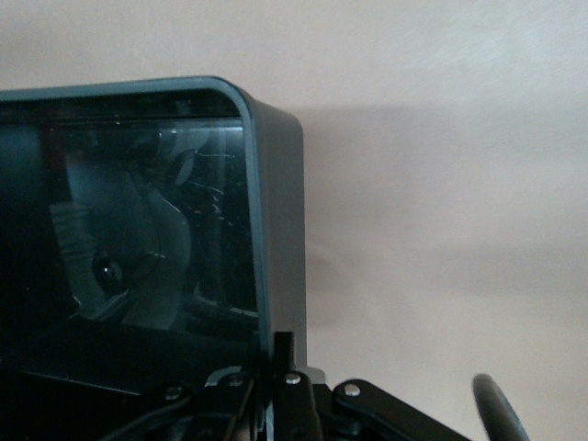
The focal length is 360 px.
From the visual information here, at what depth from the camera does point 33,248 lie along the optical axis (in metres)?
0.267

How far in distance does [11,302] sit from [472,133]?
35.9 centimetres

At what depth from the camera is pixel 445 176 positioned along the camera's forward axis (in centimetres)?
23.0

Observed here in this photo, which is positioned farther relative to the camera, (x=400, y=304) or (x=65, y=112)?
(x=400, y=304)

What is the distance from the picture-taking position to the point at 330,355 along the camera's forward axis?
286 millimetres

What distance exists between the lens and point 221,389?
113 millimetres

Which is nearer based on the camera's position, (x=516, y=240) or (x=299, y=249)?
(x=299, y=249)

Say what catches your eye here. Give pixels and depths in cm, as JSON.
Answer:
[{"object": "box wall", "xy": [276, 249], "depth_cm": 13.6}]

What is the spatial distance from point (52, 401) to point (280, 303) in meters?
0.194

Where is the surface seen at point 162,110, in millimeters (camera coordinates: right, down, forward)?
(-68, -57, 180)

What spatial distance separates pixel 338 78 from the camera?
0.221 metres

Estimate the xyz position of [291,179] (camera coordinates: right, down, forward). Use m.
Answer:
(-0.002, -0.019, 0.164)

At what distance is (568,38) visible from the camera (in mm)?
197

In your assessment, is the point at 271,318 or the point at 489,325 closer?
the point at 271,318

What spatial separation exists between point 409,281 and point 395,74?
0.141 m

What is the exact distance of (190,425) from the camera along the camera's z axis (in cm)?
9.0

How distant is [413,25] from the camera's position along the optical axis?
206 millimetres

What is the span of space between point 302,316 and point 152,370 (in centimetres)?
12.1
